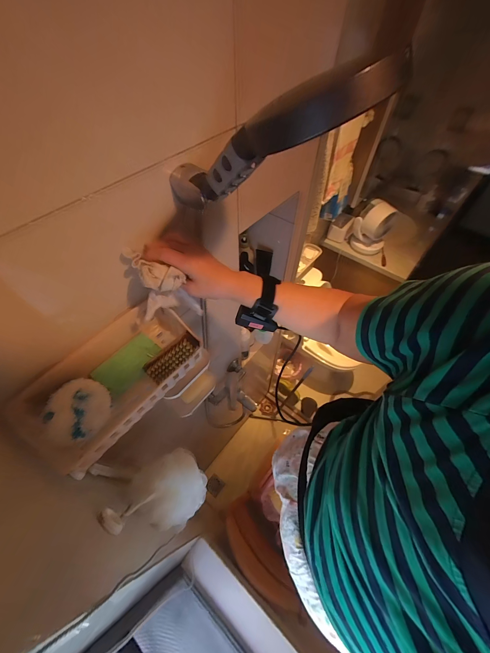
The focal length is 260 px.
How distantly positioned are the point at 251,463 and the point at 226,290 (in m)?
1.754

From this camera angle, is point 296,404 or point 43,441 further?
point 296,404

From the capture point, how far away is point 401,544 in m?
0.189

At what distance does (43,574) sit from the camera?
39.8 centimetres

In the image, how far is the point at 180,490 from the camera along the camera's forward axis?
546mm

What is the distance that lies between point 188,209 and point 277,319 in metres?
0.219

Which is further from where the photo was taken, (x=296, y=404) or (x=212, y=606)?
(x=296, y=404)

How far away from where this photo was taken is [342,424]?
390 mm

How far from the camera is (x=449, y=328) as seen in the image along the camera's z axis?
18.5 cm

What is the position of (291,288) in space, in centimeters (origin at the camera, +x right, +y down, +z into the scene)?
(6.9, -5.8, 39.3)

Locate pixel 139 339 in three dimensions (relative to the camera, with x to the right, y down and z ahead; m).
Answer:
(-0.187, 0.022, 0.452)

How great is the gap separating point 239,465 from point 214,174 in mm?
1865

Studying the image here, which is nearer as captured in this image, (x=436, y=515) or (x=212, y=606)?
(x=436, y=515)

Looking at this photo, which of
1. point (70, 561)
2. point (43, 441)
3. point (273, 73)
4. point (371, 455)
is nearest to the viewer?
point (371, 455)

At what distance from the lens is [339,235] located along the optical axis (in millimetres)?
1708

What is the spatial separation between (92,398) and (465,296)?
17.40 inches

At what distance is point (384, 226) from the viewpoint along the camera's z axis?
1.441 meters

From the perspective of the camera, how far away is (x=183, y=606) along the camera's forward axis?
662 mm

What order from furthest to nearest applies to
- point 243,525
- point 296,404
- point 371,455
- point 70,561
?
point 296,404 → point 243,525 → point 70,561 → point 371,455

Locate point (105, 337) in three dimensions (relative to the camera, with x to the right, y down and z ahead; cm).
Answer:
(-23.5, 1.8, 43.2)

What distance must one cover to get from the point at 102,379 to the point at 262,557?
38.01 inches

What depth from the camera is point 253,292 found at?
0.385m

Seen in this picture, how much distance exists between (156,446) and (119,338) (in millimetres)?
1413
